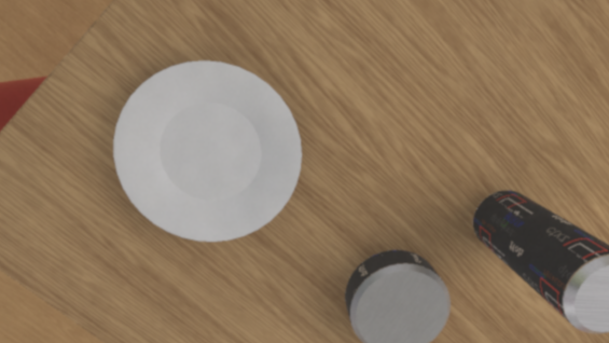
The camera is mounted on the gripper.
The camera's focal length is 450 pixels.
So how far away from us is the plate at (207, 151) in this picture? In m, please.
About 0.358 m
What's the range from the camera to the can at (563, 262)? In m, please.
About 0.278 m
Find the real distance, not the image one, between point (210, 276) and the plate at (207, 151). In m, please.
About 0.111 m
Depth estimate for point (384, 279), please. In m, please.
About 0.365 m
What is the depth value of point (418, 118)? In m, please.
About 0.368 m
Let me know the depth of point (210, 276). In m, please.
About 0.391 m
How far do you reckon point (230, 31) is from the can at (563, 262)? In m, please.
About 0.274 m
